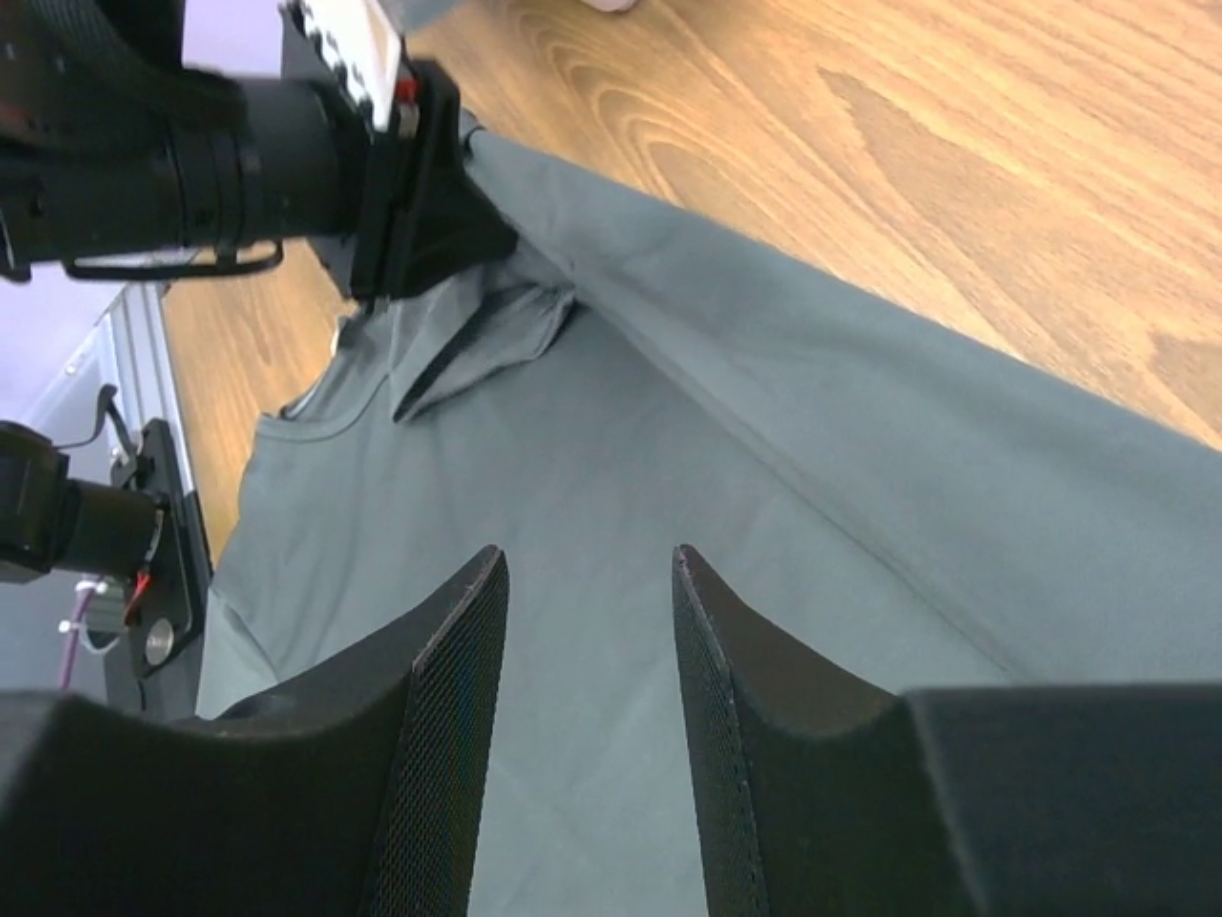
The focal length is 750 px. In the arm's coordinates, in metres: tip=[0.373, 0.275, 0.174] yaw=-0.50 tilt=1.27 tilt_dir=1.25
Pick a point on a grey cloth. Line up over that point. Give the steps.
Grey cloth: at (944, 514)
Going straight down, the gripper lands at: (820, 640)
Error right in the image: about 0.049 m
Error up in the image: about 0.039 m
Image right, in the arm's axes = (cos(yaw), sin(yaw)) = (cos(-0.50), sin(-0.50)) = (0.878, -0.479)
Image up, in the arm's axes = (-sin(yaw), cos(yaw)) = (0.479, 0.878)
Move = error right * image right + error up * image up = 0.049 * (0.878, -0.479) + 0.039 * (0.479, 0.878) = (0.062, 0.011) m
Target = tip + move = (0.373, 0.275) + (0.062, 0.011) = (0.435, 0.286) m
Length of the move = sqrt(0.062^2 + 0.011^2) = 0.063 m
Already lined up (within 0.02 m)? 0.063 >= 0.02, so no
